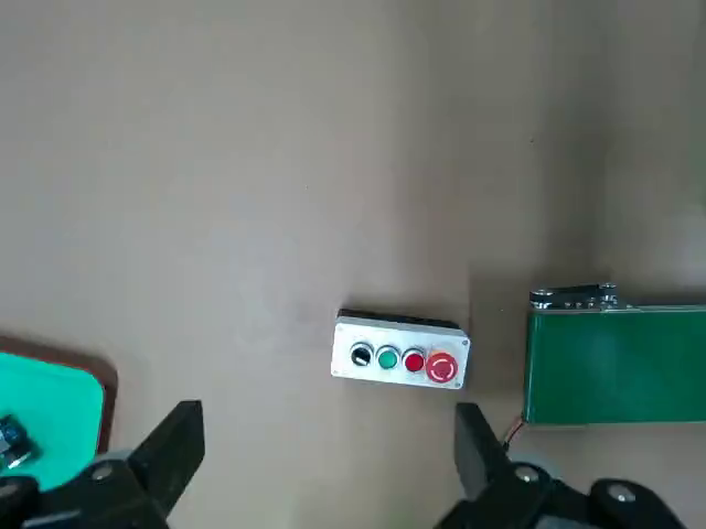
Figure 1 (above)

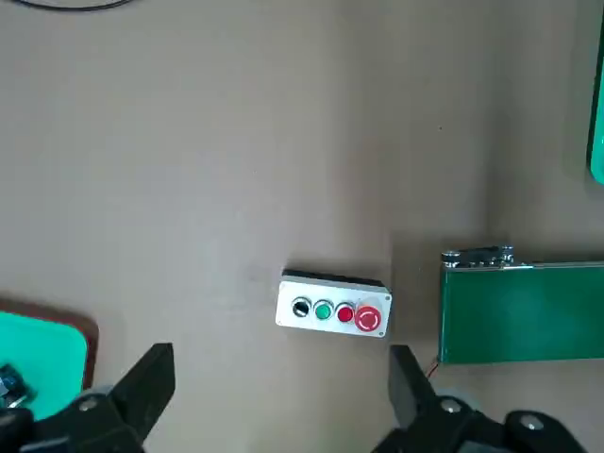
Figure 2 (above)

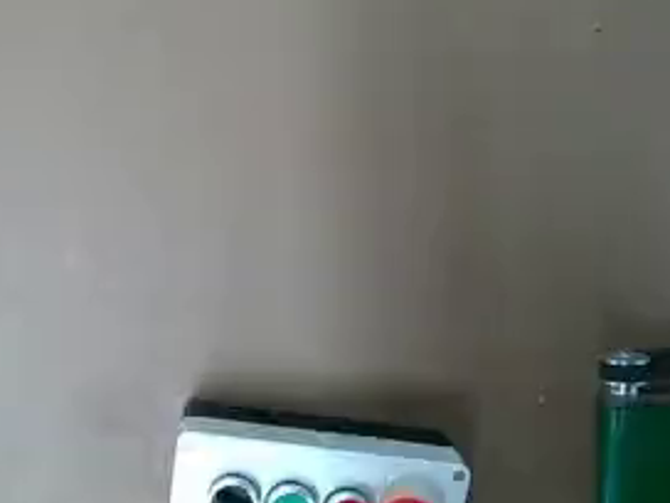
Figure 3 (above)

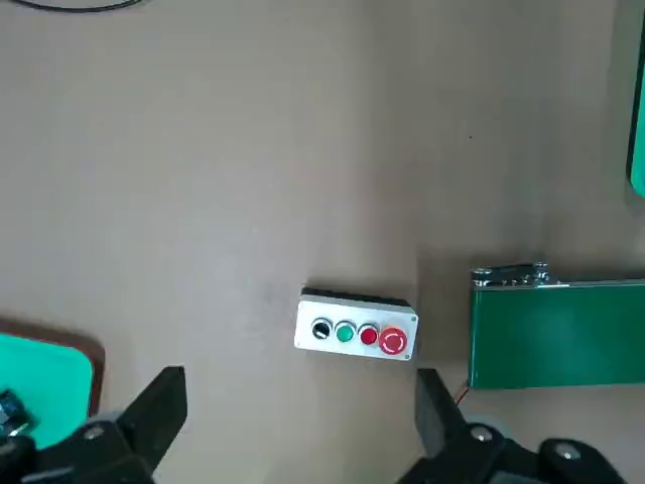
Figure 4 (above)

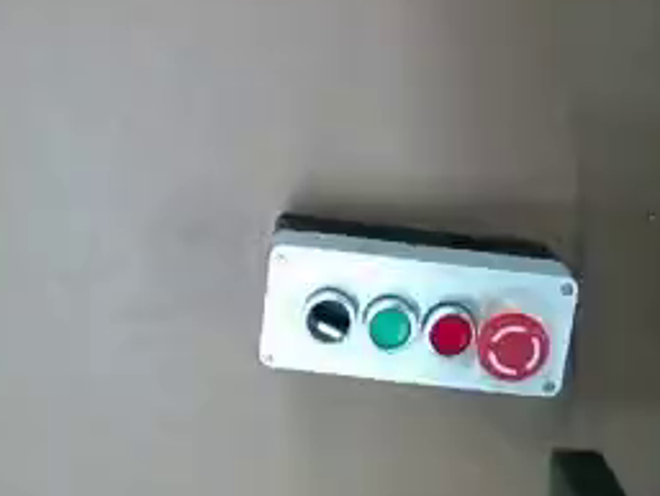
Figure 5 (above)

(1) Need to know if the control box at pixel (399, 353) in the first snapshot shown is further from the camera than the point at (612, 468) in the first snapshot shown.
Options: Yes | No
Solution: No
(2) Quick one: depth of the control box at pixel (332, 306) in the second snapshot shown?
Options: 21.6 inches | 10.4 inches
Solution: 21.6 inches
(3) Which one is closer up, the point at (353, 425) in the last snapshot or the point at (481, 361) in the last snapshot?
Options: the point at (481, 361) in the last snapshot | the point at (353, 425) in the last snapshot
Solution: the point at (481, 361) in the last snapshot
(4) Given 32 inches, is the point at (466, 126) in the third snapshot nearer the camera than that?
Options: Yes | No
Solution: Yes
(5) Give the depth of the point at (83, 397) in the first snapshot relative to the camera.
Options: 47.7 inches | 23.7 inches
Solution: 23.7 inches
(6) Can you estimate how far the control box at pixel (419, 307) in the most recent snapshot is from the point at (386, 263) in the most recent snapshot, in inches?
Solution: 1.2 inches
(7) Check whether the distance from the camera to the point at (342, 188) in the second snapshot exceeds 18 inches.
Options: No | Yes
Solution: Yes
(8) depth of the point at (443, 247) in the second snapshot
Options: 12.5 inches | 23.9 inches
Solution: 23.9 inches
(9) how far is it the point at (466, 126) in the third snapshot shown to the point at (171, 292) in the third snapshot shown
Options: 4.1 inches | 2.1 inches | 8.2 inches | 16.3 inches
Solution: 8.2 inches
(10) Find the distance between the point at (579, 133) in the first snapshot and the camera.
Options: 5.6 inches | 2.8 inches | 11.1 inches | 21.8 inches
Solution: 21.8 inches
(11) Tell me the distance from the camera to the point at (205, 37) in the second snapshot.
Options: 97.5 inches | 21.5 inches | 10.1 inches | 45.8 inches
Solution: 21.5 inches
